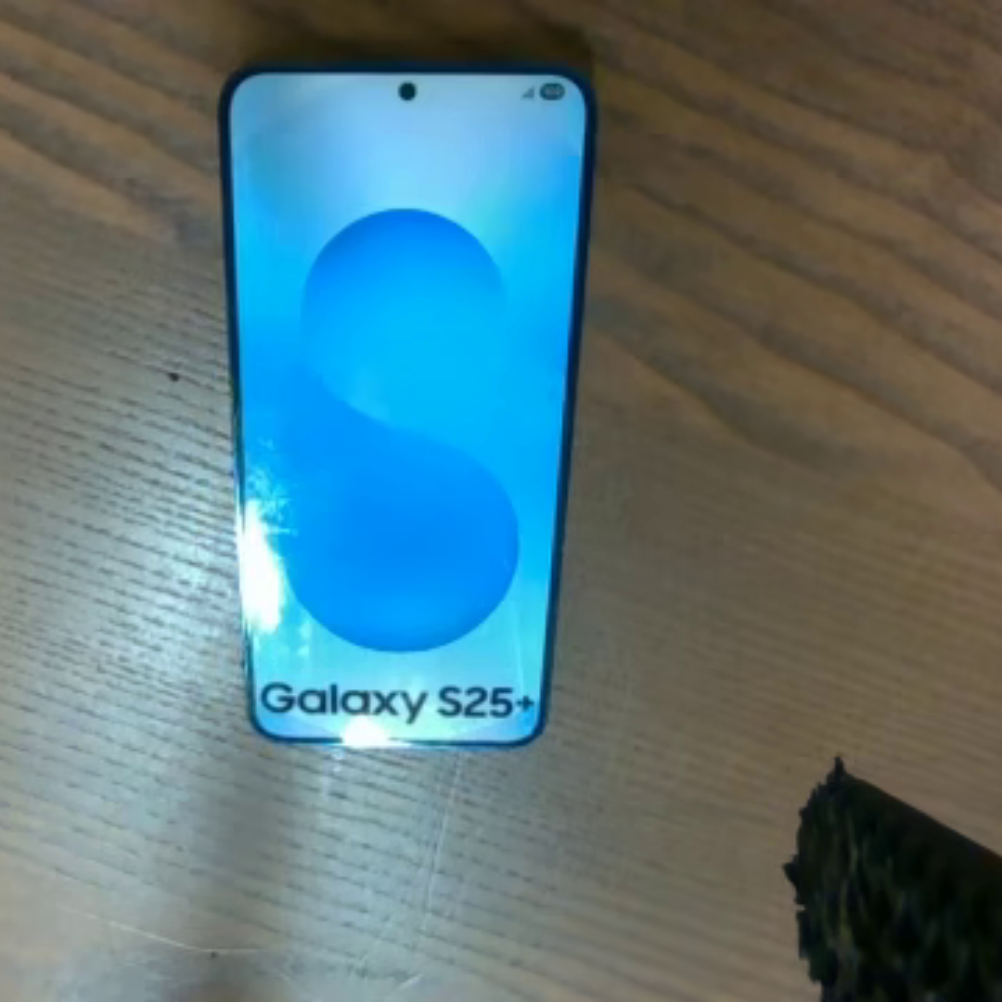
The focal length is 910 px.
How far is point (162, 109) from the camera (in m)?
0.19
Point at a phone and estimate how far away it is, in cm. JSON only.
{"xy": [407, 171], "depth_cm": 18.4}
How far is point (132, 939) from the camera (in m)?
0.27
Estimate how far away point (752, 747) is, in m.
0.24
